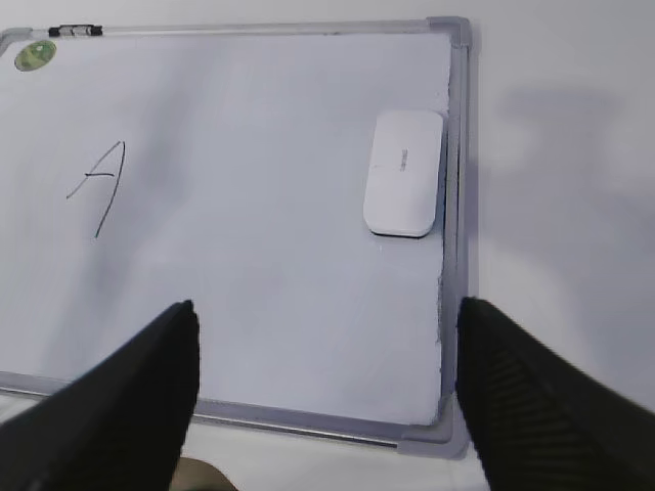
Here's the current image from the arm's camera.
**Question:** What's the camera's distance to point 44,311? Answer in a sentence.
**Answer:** It's roughly 46.8 centimeters from the lens.

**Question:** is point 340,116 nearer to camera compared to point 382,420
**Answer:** no

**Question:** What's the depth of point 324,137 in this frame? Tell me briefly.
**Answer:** Looks like 51.4 centimeters.

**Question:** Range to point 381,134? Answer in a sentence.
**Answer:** Its depth is about 47.2 centimeters.

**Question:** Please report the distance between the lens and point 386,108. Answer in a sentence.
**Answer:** It's roughly 52.0 centimeters from the lens.

